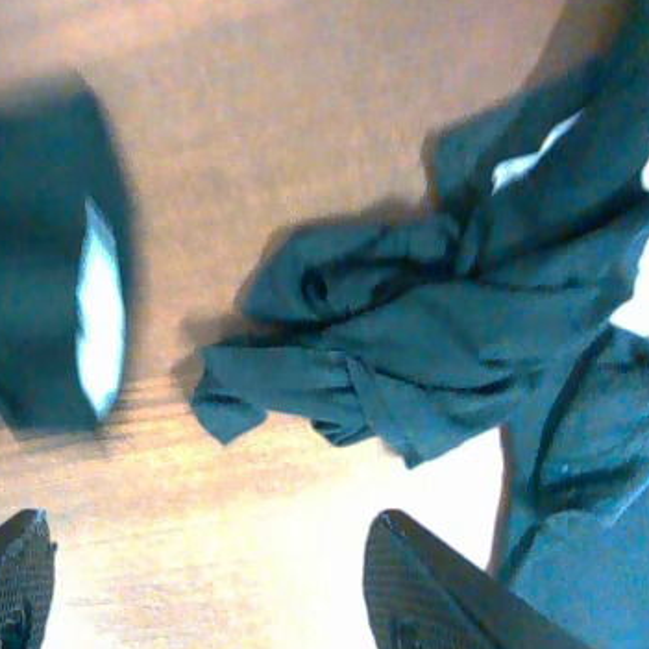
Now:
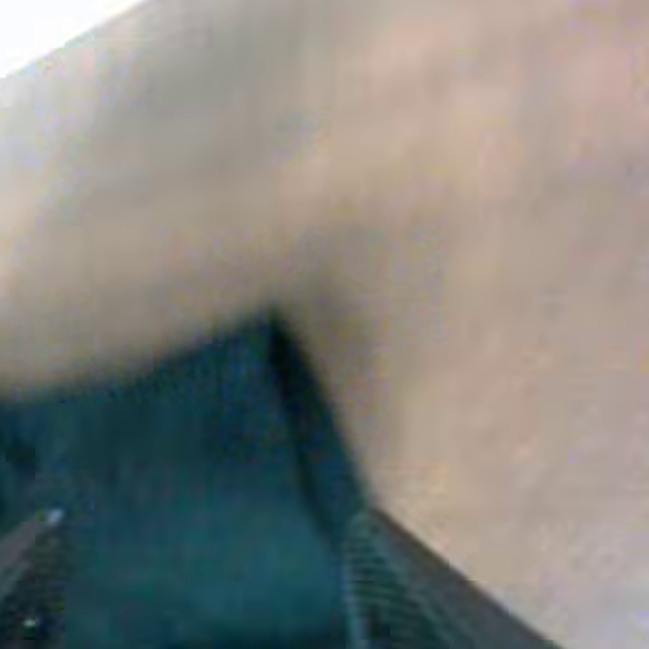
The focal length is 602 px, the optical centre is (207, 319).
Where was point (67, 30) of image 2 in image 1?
out of view
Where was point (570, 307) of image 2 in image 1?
[314, 79]
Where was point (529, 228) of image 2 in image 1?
[298, 50]
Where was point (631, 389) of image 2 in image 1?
[335, 105]
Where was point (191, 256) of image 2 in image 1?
[143, 72]
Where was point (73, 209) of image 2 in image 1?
[58, 52]
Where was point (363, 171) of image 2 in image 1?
[228, 28]
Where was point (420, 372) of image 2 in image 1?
[262, 110]
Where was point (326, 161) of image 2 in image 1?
[210, 24]
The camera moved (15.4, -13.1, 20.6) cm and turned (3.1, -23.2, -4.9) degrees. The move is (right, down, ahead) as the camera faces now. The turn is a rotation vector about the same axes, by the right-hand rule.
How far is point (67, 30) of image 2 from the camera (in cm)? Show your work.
Match in image 1: out of view, so can't triangulate
Estimated depth: about 29.4 cm
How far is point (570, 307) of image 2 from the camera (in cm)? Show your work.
Match in image 1: (314, 79)
Lens distortion: small
With the camera's turn undone = (314, 79) rotated by (-3.1, 23.2, 4.9) degrees = (620, 99)
Disparity in y = 99 - 307 = -208 px
Pixels from centre = 99 - 319 = -220 px
Depth = (focal length * move down - pixels from centre * move ahead) / disparity = (602 * (-13.1) - (-220) * 20.6) / (-208) = (-7886.2 - (-4532)) / (-208) = -3354.2 / (-208) = 16.1 cm
